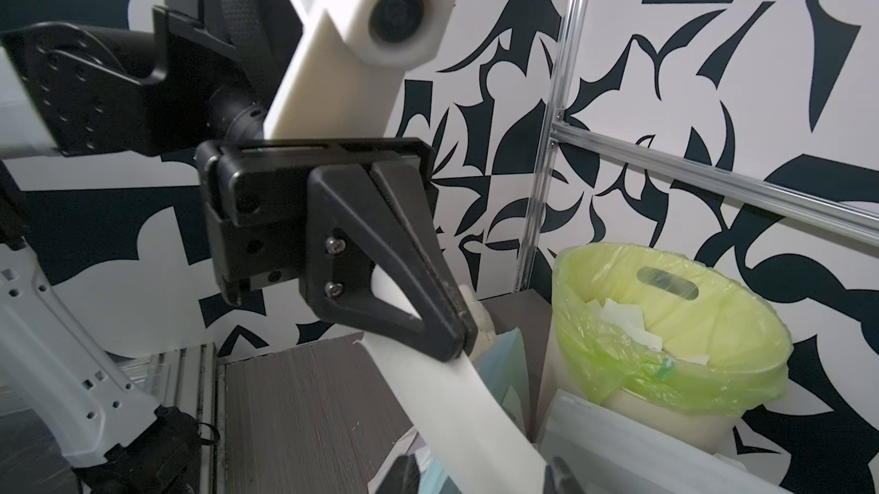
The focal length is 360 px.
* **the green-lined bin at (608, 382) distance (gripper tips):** 30 cm
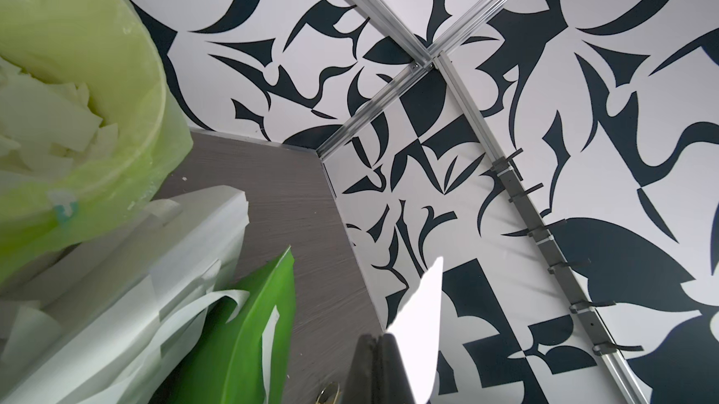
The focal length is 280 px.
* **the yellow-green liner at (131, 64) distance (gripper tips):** 28 cm
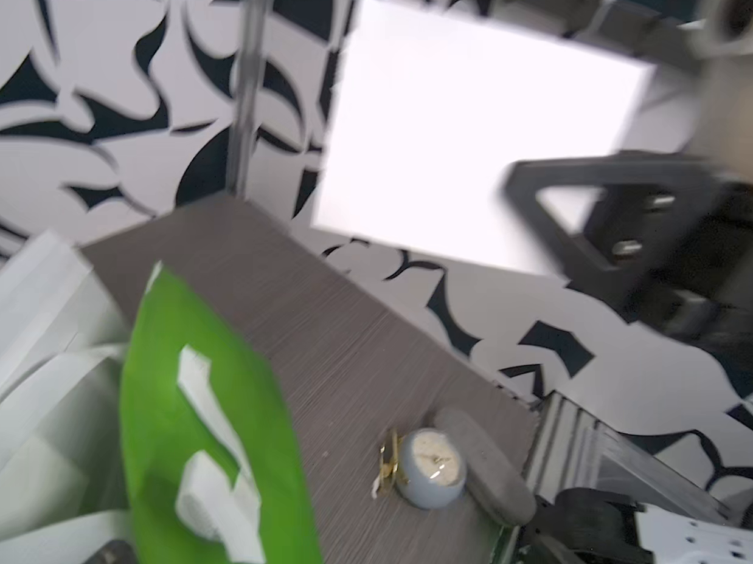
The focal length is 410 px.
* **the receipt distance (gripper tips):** 16 cm
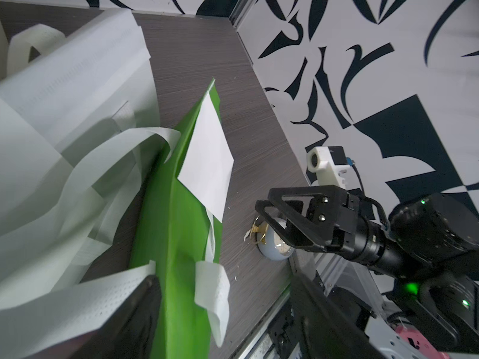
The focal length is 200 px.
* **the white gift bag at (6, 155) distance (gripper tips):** 13 cm
